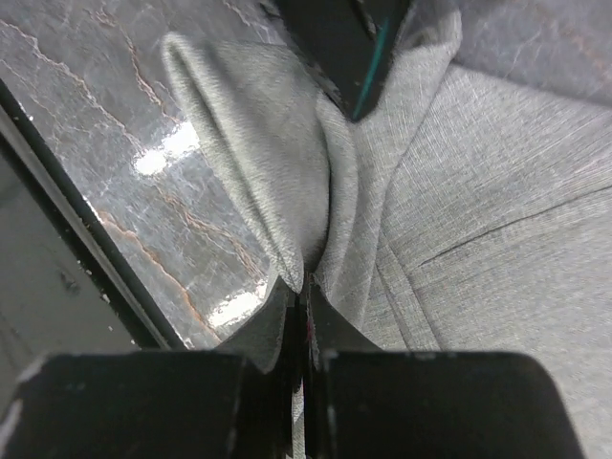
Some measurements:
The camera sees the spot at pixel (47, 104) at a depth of 19.2 cm.
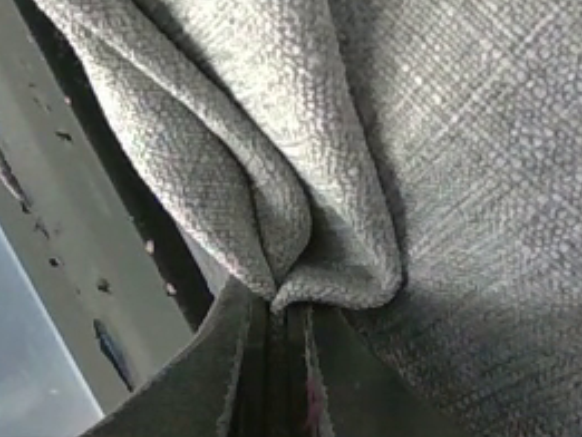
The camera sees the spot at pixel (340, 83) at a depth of 10.5 cm.
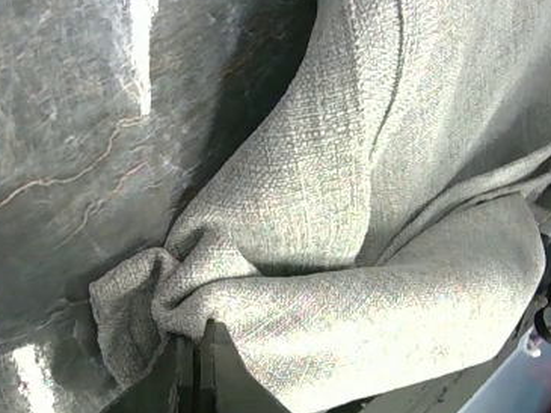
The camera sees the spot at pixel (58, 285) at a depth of 12.3 cm.
